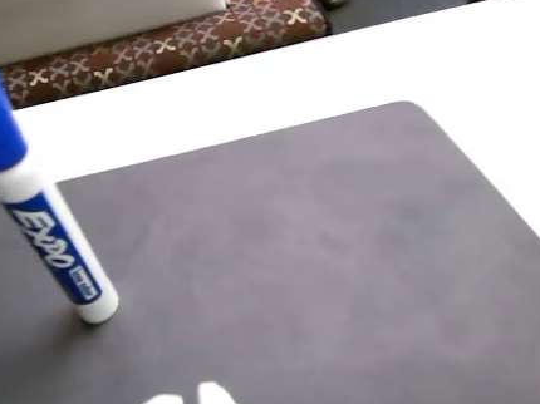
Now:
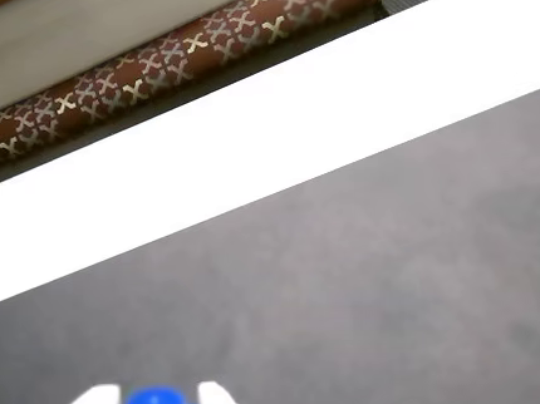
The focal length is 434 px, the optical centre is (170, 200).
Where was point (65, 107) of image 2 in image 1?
[38, 80]
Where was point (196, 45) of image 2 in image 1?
[165, 48]
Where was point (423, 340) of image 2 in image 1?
[270, 242]
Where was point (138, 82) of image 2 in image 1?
[109, 70]
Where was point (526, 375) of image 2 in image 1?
[326, 264]
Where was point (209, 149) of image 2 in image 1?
[155, 114]
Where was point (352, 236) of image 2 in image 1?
[241, 180]
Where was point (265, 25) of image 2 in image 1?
[226, 42]
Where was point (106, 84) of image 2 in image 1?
[79, 67]
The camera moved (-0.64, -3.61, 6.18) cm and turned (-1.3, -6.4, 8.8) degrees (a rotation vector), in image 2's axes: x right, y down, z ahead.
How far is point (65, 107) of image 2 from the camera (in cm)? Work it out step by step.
Match in image 1: (38, 80)
Lens distortion: small
With the camera's turn undone = (38, 80) rotated by (1.3, 6.4, -8.8) degrees = (72, 91)
Shift in y = 91 - 107 = -16 px
Pixels from centre = 91 - 200 = -109 px
Depth = (focal length * move down - pixels from centre * move ahead) / shift = (434 * (-3.61) - (-109) * 6.18) / (-16) = (-1566.74 - (-673.62)) / (-16) = -893.12 / (-16) = 55.8 cm
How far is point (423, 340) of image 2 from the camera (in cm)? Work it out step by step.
Match in image 1: (270, 242)
Lens distortion: small
With the camera's turn undone = (270, 242) rotated by (1.3, 6.4, -8.8) degrees = (327, 213)
Shift in y = 213 - 340 = -127 px
Pixels from centre = 213 - 200 = 13 px
Depth = (focal length * move down - pixels from centre * move ahead) / shift = (434 * (-3.61) - 13 * 6.18) / (-127) = (-1566.74 - 80.34) / (-127) = -1647.08 / (-127) = 13.0 cm
